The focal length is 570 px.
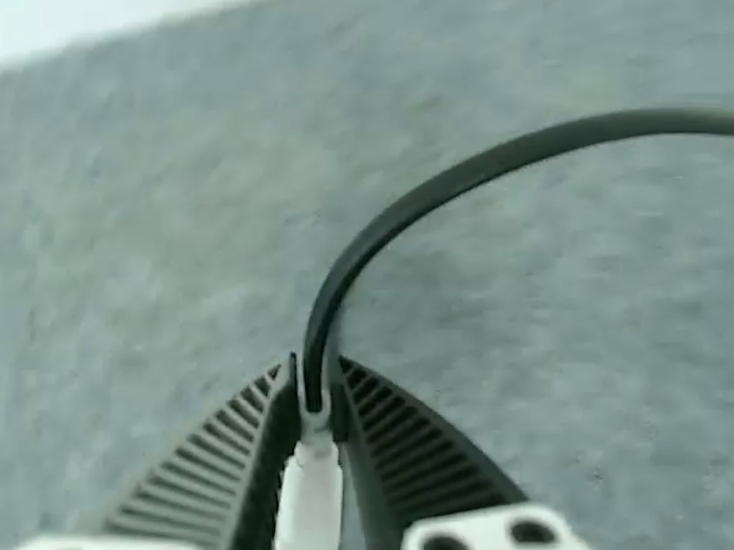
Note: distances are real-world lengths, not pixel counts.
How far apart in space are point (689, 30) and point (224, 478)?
9.25 inches

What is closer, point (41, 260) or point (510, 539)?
point (510, 539)

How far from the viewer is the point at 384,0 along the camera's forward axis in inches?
8.33

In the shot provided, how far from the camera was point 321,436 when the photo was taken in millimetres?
129

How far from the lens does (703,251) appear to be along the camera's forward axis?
0.721ft

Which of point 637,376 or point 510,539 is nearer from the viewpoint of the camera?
point 510,539

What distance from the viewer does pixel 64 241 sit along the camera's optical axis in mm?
196

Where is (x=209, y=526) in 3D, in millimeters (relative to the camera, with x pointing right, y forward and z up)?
(-22, 78, -34)

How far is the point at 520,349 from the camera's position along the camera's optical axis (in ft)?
0.68

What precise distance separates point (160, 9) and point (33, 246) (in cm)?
9.7

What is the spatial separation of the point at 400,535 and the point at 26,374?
0.542ft

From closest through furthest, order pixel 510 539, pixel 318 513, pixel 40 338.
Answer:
pixel 510 539, pixel 318 513, pixel 40 338

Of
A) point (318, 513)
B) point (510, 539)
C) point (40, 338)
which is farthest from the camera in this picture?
point (40, 338)

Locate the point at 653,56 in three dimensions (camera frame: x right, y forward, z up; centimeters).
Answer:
(10.9, 21.9, 8.3)

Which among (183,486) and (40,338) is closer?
(183,486)

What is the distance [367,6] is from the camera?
0.21 metres

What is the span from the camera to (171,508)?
0.08m

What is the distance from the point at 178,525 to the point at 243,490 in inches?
0.40

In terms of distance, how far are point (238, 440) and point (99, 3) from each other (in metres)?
0.19

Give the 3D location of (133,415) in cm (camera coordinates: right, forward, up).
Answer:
(-8.0, 19.5, -4.8)

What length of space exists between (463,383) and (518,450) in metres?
0.03

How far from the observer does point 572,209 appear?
0.21 meters

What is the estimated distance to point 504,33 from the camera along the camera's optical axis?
0.21 meters
